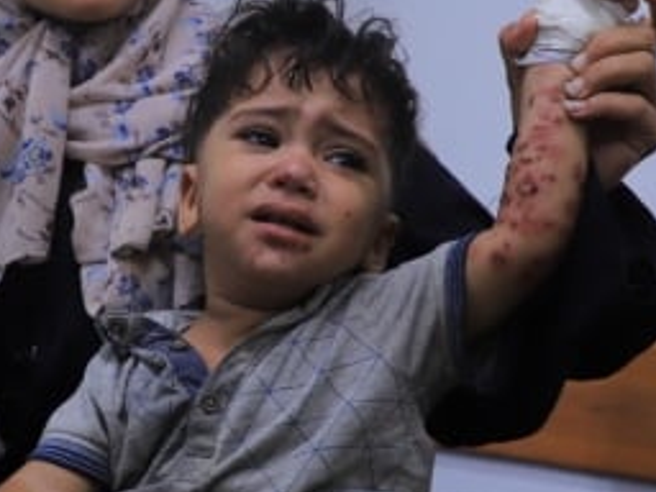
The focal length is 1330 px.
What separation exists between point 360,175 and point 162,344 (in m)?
0.19

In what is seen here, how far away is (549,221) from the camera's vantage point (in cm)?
86

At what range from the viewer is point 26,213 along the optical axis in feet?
3.69

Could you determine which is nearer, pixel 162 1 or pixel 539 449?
pixel 162 1

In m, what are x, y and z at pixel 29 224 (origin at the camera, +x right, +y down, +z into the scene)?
(-0.25, -0.02, 1.12)

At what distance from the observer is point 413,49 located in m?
2.26

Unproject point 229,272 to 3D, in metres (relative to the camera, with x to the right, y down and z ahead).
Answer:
(-0.08, 0.02, 1.01)

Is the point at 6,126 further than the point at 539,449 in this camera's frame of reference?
No

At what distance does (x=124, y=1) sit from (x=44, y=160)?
18 centimetres

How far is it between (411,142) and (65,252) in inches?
12.4

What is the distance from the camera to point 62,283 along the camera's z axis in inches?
44.6

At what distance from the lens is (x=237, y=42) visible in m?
1.09

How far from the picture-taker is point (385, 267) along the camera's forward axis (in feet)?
3.49

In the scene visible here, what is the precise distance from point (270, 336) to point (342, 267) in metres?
0.08

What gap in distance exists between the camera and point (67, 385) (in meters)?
1.12

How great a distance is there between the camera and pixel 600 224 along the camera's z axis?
0.85 meters

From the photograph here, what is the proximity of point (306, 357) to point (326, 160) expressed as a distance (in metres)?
0.15

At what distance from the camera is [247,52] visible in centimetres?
107

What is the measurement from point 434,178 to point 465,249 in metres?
0.18

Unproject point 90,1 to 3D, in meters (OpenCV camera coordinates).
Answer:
(-0.22, -0.22, 1.21)
